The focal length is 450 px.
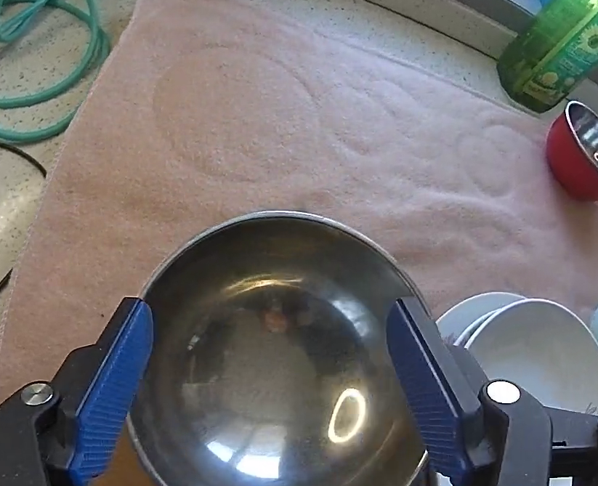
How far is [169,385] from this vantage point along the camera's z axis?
176mm

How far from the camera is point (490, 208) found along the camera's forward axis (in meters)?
0.35

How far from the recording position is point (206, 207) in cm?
26.0

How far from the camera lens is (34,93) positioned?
0.28 meters

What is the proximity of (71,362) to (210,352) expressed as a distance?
110 millimetres

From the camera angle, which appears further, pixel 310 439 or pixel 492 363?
pixel 492 363

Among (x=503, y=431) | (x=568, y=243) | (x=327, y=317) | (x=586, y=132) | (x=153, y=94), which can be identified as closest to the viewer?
(x=503, y=431)

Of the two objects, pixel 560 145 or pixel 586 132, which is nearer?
pixel 560 145

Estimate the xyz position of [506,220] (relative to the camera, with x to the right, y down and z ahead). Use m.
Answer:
(0.176, -0.015, 0.351)

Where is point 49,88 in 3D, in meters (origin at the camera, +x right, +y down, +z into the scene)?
(-0.189, -0.113, 0.285)

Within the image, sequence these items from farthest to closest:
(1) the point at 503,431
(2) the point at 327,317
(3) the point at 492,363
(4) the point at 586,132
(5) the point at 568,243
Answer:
(4) the point at 586,132
(5) the point at 568,243
(3) the point at 492,363
(2) the point at 327,317
(1) the point at 503,431

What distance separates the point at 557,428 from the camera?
2.83 inches

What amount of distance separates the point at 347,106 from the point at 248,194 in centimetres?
12.0

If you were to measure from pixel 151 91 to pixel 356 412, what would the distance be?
233 mm

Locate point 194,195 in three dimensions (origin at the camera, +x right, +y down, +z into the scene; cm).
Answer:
(-6.2, -2.8, 26.0)

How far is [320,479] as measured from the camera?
0.18 meters

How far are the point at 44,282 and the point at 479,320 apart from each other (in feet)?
0.80

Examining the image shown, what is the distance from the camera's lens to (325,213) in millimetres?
288

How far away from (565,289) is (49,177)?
0.41 m

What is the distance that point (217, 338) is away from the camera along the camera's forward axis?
19.5 cm

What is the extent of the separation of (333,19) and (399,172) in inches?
8.52

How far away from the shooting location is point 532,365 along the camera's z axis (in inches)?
10.71
